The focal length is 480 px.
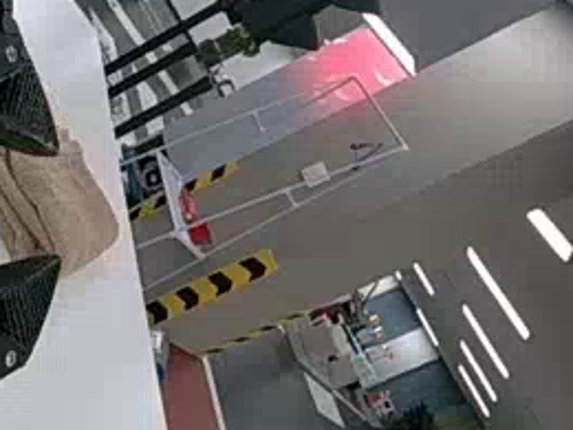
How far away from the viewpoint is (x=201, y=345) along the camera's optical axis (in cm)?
292.4

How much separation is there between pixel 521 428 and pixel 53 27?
10.302 metres

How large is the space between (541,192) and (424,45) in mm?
2472

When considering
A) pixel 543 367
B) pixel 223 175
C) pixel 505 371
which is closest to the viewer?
pixel 223 175

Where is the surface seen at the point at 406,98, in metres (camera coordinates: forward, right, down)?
(2.605, 0.622, -0.619)

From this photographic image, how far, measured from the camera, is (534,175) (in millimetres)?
2585

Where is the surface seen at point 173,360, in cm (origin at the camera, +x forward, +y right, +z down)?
(279.6, -67.8, 86.4)

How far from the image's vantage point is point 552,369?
5.869 m

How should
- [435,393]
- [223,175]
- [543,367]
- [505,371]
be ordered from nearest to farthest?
[223,175] < [543,367] < [505,371] < [435,393]

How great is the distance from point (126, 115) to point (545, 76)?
3.060 meters

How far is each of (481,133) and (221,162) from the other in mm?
1360

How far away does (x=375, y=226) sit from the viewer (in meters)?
2.463

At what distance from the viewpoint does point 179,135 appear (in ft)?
9.649

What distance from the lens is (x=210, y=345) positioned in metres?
2.964

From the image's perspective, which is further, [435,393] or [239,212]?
[435,393]

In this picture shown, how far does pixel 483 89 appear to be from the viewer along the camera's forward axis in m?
2.497

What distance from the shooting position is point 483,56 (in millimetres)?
2589

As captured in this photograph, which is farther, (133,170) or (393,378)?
(393,378)

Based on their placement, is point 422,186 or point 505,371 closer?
point 422,186

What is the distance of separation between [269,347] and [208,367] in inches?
90.70

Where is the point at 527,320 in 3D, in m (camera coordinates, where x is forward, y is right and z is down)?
(5.817, 2.702, 1.195)

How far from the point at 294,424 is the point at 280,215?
3365 millimetres

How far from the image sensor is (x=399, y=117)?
8.404 feet
